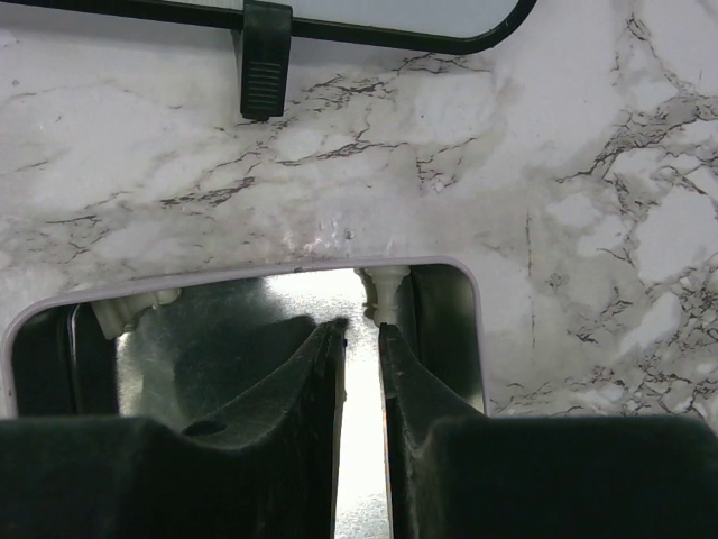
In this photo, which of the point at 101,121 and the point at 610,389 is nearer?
the point at 101,121

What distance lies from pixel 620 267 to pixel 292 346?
14.7 centimetres

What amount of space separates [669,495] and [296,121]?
6.28 inches

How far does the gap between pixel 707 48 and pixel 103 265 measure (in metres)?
0.27

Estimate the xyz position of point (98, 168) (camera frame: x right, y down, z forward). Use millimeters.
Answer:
(-81, -31, 153)

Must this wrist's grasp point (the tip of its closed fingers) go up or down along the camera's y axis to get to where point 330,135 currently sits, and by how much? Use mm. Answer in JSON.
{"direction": "up", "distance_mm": 67}

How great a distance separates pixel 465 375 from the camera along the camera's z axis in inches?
5.68

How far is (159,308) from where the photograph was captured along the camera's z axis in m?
0.15

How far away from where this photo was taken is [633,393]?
0.21 metres

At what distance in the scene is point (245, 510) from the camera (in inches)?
2.19

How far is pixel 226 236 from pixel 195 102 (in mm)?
44

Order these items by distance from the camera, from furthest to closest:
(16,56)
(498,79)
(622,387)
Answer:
(622,387)
(498,79)
(16,56)

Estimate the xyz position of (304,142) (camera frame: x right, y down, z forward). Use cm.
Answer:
(-1.9, -4.4, 17.0)

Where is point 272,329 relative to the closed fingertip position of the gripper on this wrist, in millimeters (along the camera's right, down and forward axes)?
(-30, 0, 16)

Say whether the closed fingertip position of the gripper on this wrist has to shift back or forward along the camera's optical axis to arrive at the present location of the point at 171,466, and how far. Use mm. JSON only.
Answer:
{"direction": "back", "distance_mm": 110}

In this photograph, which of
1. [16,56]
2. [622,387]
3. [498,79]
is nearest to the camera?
[16,56]

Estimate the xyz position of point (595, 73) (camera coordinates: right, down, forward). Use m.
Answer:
(0.101, -0.083, 0.203)

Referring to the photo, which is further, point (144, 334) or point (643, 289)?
point (643, 289)

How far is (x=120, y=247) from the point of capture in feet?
0.51

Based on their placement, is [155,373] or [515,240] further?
[515,240]

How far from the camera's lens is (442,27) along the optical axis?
15.3 cm

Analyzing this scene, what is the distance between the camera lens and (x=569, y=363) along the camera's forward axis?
203 mm

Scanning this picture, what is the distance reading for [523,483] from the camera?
0.03m

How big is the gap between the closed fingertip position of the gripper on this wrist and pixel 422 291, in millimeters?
31

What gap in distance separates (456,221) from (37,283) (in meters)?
0.14

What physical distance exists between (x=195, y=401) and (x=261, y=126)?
0.09 meters

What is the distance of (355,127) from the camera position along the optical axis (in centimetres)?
17.5
